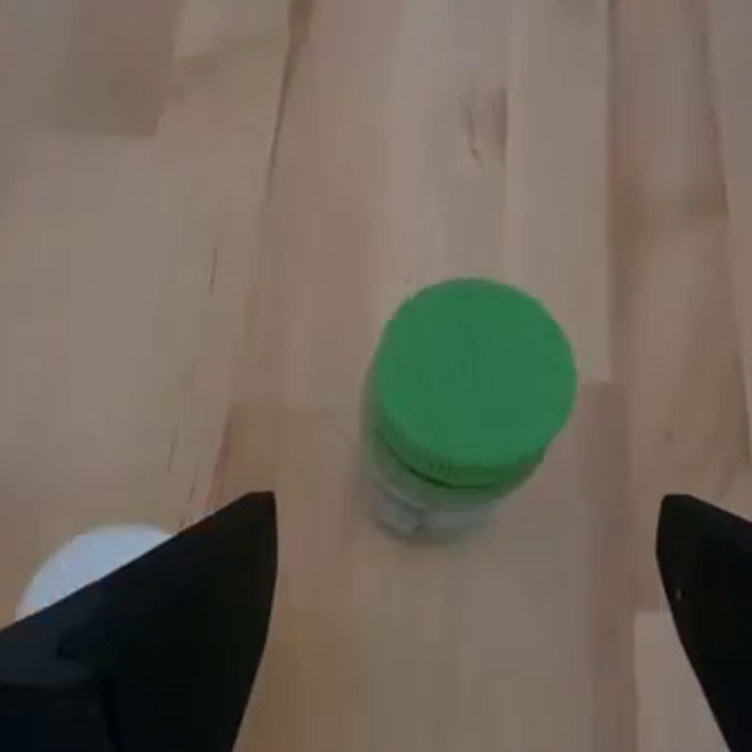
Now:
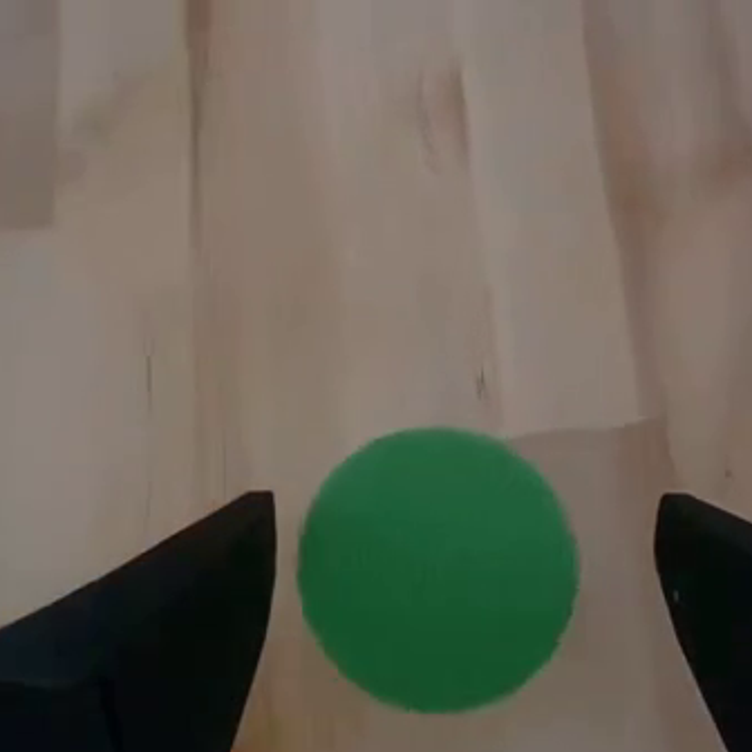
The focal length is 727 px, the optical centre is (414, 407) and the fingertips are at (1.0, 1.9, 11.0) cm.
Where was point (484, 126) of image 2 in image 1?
[520, 137]
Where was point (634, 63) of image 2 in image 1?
[644, 113]
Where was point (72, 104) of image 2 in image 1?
[187, 44]
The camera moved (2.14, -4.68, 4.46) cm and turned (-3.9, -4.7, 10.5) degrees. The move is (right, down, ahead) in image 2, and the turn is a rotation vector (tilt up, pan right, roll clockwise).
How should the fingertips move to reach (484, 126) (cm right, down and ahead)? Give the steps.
Match in image 1: (520, 137)
Lens distortion: small
Corrected for the turn = (520, 137) rotated by (3.9, 4.7, -10.5) degrees = (527, 54)
Disparity in y = 54 − 126 = -72 px
Pixels from centre = 54 − 407 = -353 px
Depth = (focal length × move down − pixels from centre × move ahead) / disparity = (727 × (-4.68) − (-353) × 4.46) / (-72) = (-3402.36 − (-1574.38)) / (-72) = -1827.98 / (-72) = 25.4 cm
Right of the camera = (x − centre x) × depth / focal length = (484 − 414) × 25.4 / 727 = 2.4 cm
Down from the camera = (y − centre y) × depth / focal length = (126 − 407) × 25.4 / 727 = -9.8 cm
Offset = (right, down, depth) − fingertips = (2.4, -9.8, 25.4) − (1.0, 1.9, 11.0) = (1.4, -11.7, 14.4) cm
Between the fingers? no
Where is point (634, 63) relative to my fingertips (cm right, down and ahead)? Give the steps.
Match in image 1: (644, 113)
Lens distortion: small
Corrected for the turn = (644, 113) rotated by (3.9, 4.7, -10.5) degrees = (654, -1)
Disparity in y = -1 − 63 = -64 px
Pixels from centre = -1 − 407 = -408 px
Depth = (focal length × move down − pixels from centre × move ahead) / disparity = (727 × (-4.68) − (-408) × 4.46) / (-64) = (-3402.36 − (-1819.68)) / (-64) = -1582.68 / (-64) = 24.7 cm
Right of the camera = (x − centre x) × depth / focal length = (634 − 414) × 24.7 / 727 = 7.5 cm
Down from the camera = (y − centre y) × depth / focal length = (63 − 407) × 24.7 / 727 = -11.7 cm
Offset = (right, down, depth) − fingertips = (7.5, -11.7, 24.7) − (1.0, 1.9, 11.0) = (6.5, -13.6, 13.7) cm
Between the fingers? no
